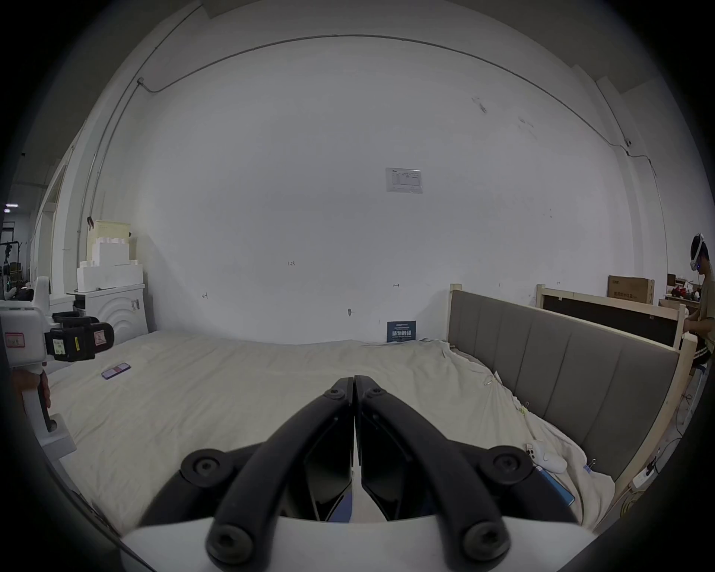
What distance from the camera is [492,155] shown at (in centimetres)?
116.8

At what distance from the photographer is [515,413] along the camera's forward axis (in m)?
0.423

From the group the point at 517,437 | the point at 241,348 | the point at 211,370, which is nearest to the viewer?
the point at 517,437

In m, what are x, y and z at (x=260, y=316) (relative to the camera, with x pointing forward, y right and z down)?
(1.213, -0.602, 0.186)

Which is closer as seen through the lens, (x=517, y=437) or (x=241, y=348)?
(x=517, y=437)

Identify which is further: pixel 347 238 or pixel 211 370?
pixel 347 238

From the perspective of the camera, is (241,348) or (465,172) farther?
(465,172)

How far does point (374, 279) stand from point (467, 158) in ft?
3.549

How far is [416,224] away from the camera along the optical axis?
120.0cm

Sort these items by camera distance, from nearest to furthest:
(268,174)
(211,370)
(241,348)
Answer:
(211,370) → (241,348) → (268,174)

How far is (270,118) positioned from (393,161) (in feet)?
3.011

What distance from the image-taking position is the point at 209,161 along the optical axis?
110.2 cm

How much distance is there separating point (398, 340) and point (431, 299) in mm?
320

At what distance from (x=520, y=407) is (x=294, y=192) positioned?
145.3 cm

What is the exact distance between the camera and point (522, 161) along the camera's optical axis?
1173 mm

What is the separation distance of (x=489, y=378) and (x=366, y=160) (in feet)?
4.267

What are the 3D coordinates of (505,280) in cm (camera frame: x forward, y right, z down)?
(124.5, 103.1, -3.9)

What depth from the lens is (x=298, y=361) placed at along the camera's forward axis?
921 mm

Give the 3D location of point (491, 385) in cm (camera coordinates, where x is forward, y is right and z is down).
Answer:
(58.7, 46.4, 34.5)

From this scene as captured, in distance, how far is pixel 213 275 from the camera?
1181 millimetres

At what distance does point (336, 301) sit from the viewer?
1.222 m

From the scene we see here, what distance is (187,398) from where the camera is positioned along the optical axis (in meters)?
0.497

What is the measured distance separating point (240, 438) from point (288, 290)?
35.08 inches
